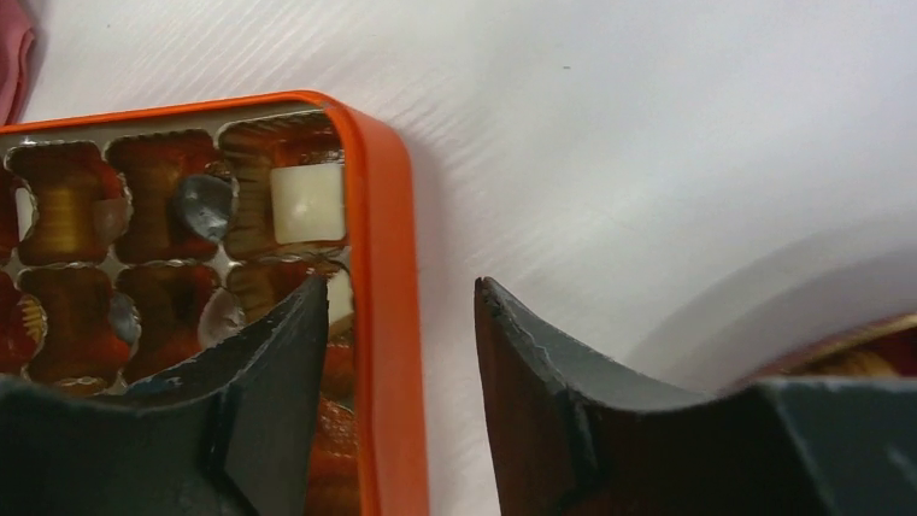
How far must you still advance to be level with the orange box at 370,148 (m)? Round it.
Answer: 0.03 metres.
